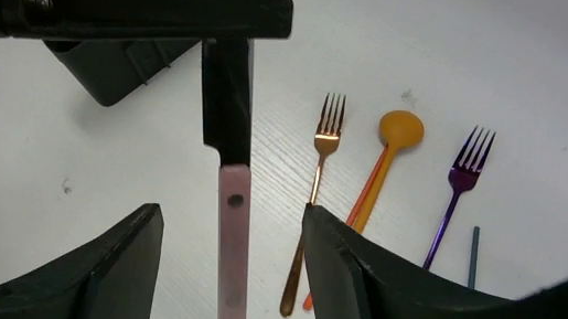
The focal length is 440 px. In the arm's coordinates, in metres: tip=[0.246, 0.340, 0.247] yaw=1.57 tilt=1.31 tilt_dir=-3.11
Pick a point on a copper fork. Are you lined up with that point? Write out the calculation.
Copper fork: pixel (323, 153)
Going straight down, the gripper lands at: (230, 213)
Offset right in the image ≈ 0.052 m
Offset up in the image ≈ 0.135 m
Image right, in the arm's axes = (cos(yaw), sin(yaw)) = (cos(1.57), sin(1.57)) = (0.001, 1.000)
Image up, in the arm's axes = (-sin(yaw), cos(yaw)) = (-1.000, 0.001)
Move = offset right × image right + offset up × image up = 0.052 × (0.001, 1.000) + 0.135 × (-1.000, 0.001) = (-0.135, 0.052) m
New position = tip + move = (0.246, 0.340) + (-0.135, 0.052) = (0.111, 0.392) m
Distance to move = √((-0.135)² + 0.052²) = 0.145 m
Lined up (within 0.02 m)? 0.145 ≥ 0.02, so no
